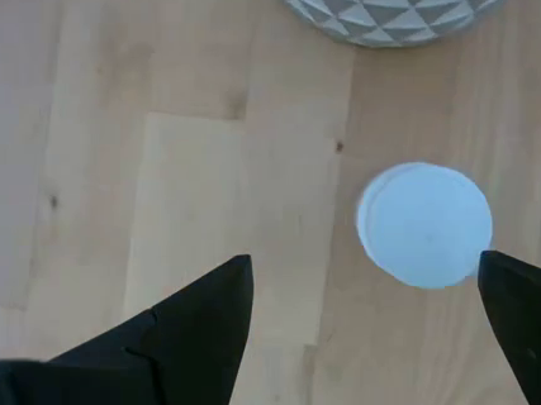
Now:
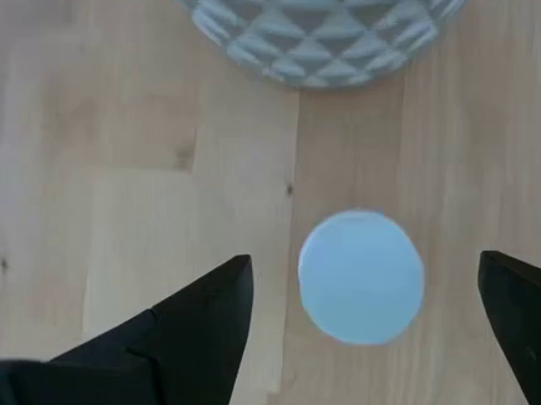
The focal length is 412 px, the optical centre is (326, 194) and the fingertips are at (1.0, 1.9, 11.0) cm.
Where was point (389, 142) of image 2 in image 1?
[440, 104]
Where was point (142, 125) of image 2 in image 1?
[194, 73]
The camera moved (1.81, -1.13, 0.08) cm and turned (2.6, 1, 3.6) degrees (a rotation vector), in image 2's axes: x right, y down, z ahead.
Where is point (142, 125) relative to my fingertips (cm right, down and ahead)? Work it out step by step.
Match in image 1: (194, 73)
Lens distortion: small
Corrected for the turn = (194, 73) rotated by (-2.6, -1, -3.6) degrees = (181, 101)
Parallax in x = 181 − 142 = 39 px
Pixels from centre = 181 − 326 = -145 px
Depth = (focal length × move right − pixels from centre × move ahead) ÷ parallax = (412 × 1.81 − (-145) × 0.08) ÷ 39 = (745.72 − (-11.6)) ÷ 39 = 757.32 ÷ 39 = 19.4 cm
Right of the camera = (x − centre x) × depth ÷ focal length = (142 − 326) × 19.4 ÷ 412 = -8.7 cm
Down from the camera = (y − centre y) × depth ÷ focal length = (125 − 194) × 19.4 ÷ 412 = -3.2 cm
Offset = (right, down, depth) − fingertips = (-8.7, -3.2, 19.4) − (1.0, 1.9, 11.0) = (-9.7, -5.1, 8.4) cm
Between the fingers? no
